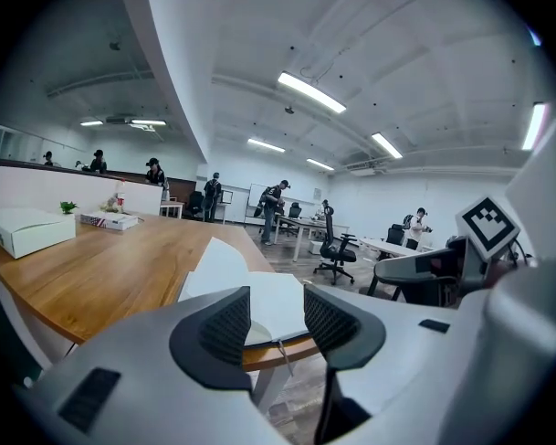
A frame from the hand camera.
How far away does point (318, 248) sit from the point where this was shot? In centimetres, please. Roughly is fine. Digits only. 323
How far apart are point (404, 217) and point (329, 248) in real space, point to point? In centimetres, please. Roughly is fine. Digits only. 342
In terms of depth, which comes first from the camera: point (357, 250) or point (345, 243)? point (345, 243)
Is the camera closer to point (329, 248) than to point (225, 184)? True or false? True
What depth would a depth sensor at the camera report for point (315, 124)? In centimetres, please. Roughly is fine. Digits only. 331
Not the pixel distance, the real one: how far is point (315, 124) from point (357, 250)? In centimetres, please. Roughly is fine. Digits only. 405
